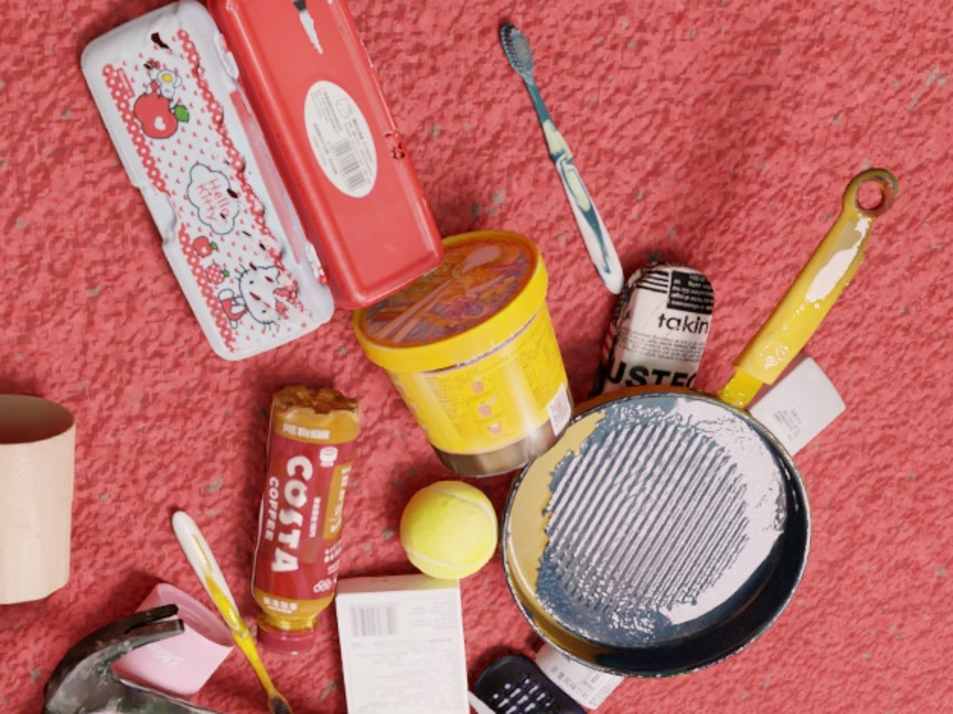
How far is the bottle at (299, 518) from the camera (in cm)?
90.4
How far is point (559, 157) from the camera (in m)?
0.862
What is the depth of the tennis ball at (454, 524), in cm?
92.8
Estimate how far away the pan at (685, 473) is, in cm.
87.4
